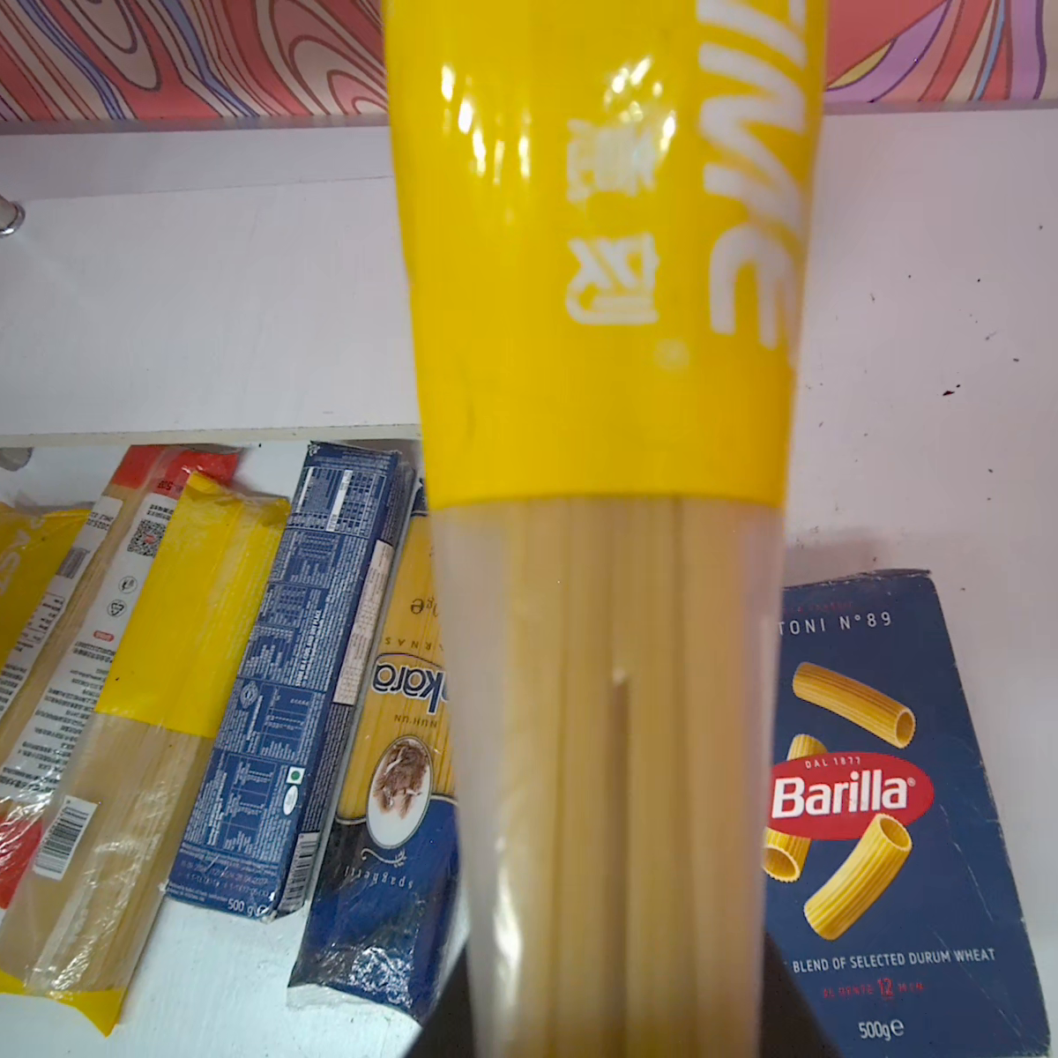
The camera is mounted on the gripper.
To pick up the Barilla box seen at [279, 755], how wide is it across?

2.8 inches wide.

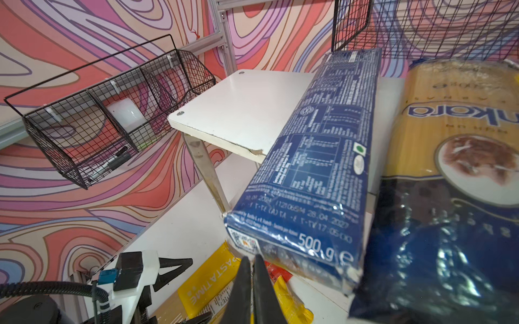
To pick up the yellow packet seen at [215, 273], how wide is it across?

3.0 inches wide.

